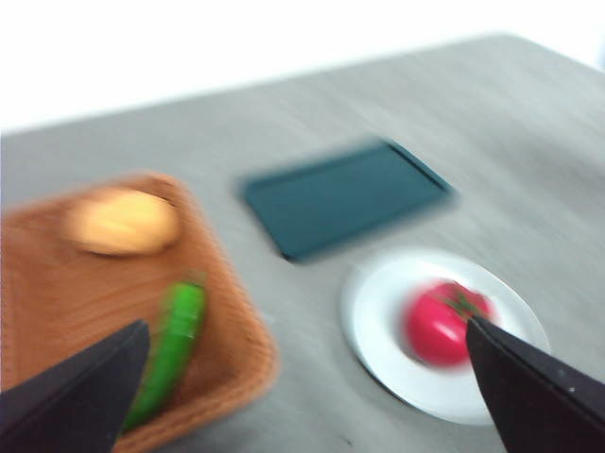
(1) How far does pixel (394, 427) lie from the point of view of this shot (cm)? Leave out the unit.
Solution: 36.2
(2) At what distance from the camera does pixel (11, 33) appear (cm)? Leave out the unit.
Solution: 58.5
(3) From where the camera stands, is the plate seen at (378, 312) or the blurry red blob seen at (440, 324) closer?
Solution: blurry red blob
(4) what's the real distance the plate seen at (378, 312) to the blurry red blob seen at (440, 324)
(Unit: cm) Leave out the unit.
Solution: 8.6
